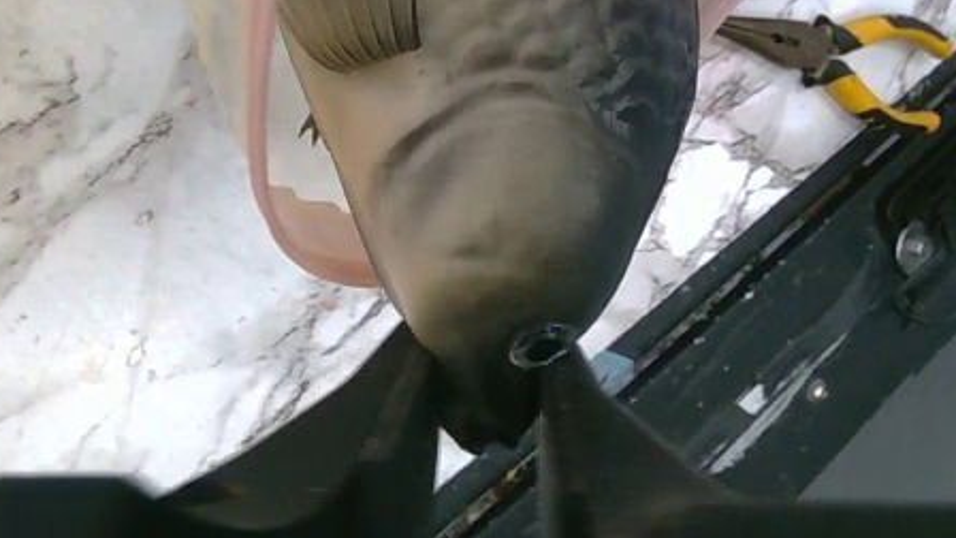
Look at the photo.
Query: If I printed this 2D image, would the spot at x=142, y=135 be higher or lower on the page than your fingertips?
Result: Higher
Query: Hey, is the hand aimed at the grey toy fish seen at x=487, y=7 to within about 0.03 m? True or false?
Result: False
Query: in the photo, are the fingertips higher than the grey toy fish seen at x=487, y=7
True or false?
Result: False
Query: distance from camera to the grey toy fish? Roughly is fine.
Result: Approx. 0.10 m
